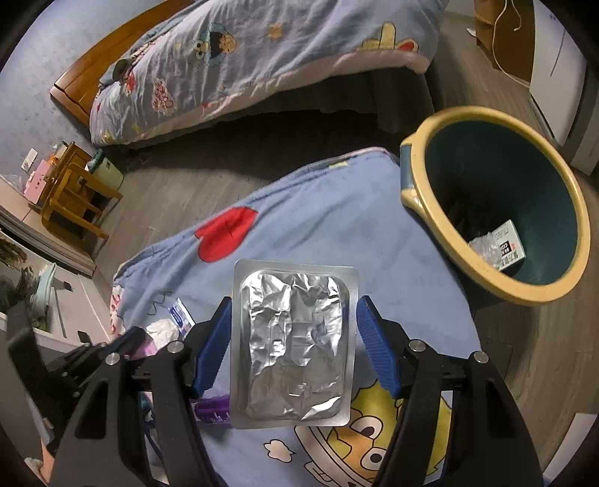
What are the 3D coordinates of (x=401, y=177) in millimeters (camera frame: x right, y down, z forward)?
(111, -72, 216)

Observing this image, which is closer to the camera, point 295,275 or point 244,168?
point 295,275

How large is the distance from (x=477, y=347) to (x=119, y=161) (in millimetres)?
1932

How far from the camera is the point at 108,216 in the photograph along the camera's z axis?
3.461 feet

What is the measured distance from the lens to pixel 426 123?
0.703ft

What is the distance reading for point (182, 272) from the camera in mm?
278

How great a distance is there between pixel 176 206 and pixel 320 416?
2.729 feet

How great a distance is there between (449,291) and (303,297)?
14.2 cm

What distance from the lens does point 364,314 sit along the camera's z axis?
0.11 meters

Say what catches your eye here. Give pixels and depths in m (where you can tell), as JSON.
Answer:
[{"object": "yellow-rimmed bin", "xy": [554, 292]}, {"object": "small box", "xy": [509, 245]}, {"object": "silver foil blister pack", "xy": [294, 345], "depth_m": 0.107}]

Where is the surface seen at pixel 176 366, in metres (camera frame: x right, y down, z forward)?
(-0.041, 0.042, 0.063)

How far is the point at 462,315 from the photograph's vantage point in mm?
156

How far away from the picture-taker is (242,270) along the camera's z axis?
12.8 centimetres

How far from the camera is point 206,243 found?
0.906ft

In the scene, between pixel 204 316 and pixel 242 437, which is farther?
pixel 204 316

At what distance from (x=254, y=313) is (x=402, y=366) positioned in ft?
0.24

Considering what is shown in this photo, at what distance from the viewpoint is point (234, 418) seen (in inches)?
3.69

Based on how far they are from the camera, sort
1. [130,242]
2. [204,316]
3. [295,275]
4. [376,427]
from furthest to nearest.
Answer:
[130,242] > [204,316] > [376,427] > [295,275]
